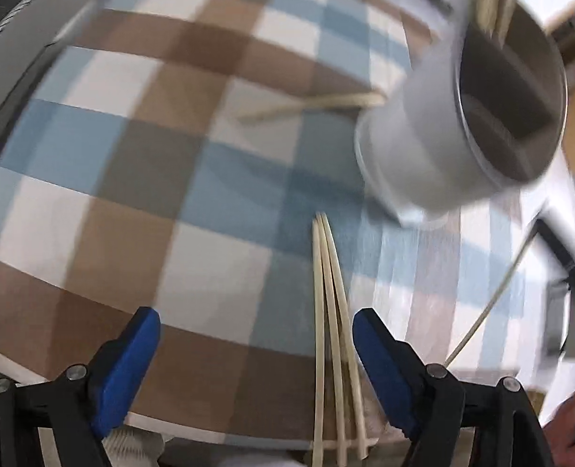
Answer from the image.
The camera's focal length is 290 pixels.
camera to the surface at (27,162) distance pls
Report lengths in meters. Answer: 0.142 m.
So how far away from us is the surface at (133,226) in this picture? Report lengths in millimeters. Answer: 163 mm.
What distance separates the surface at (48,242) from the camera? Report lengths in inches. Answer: 5.5 in.
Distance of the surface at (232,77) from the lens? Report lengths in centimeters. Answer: 21.0 cm.
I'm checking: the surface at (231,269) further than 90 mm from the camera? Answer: Yep.
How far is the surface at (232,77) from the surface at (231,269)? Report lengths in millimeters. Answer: 153 mm.
